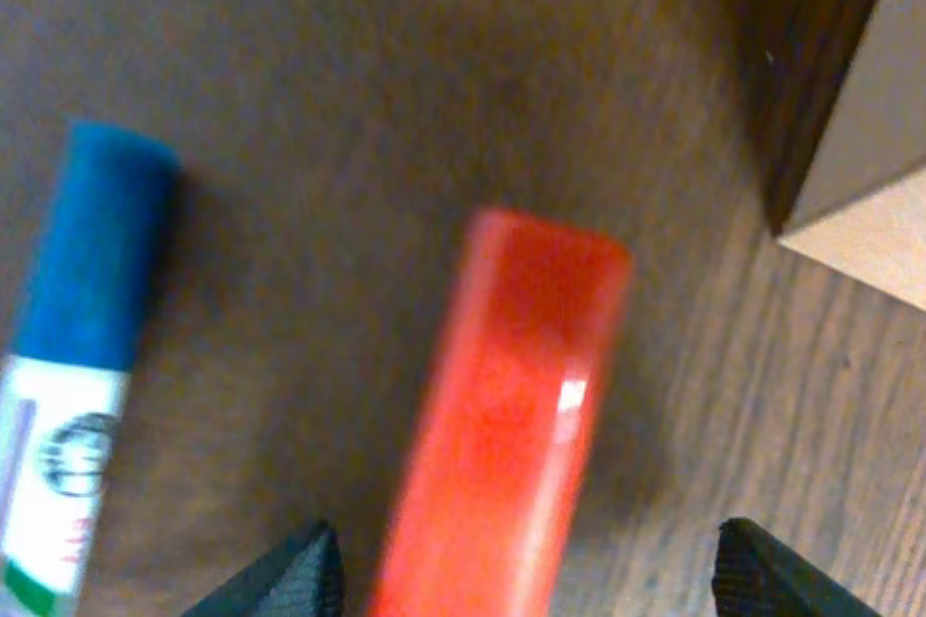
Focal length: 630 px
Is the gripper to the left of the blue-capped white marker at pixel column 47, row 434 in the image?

no

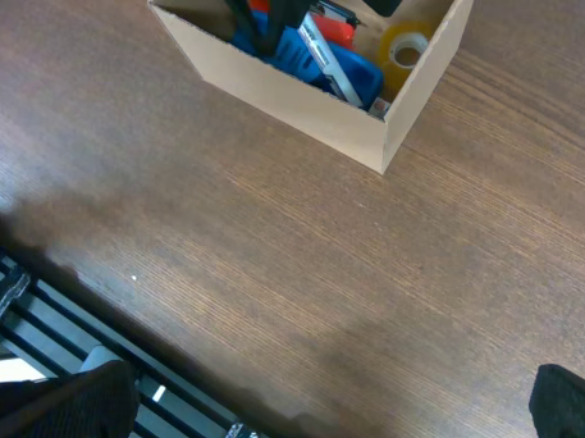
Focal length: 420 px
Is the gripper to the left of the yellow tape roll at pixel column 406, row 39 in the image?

yes

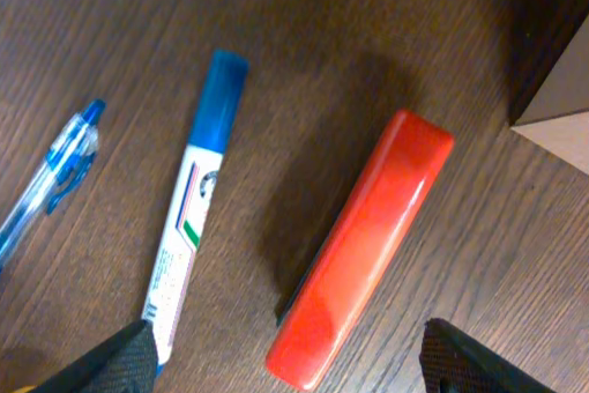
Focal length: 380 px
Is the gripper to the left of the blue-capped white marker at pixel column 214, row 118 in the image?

no

